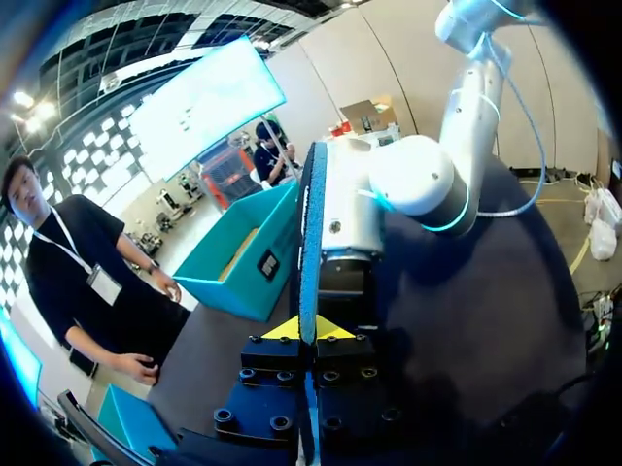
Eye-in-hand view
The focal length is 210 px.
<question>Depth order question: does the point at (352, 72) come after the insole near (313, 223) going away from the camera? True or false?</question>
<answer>True.</answer>
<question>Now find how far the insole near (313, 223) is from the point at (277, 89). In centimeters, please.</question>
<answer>Approx. 144.3 cm.</answer>
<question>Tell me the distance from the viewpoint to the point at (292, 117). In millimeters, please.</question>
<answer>Approx. 2190 mm.</answer>
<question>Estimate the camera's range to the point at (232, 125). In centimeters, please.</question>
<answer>Approx. 116.6 cm.</answer>
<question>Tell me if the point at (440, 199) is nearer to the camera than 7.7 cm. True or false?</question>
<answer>False.</answer>
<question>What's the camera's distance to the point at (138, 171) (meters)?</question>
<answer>Approx. 5.221 m.</answer>
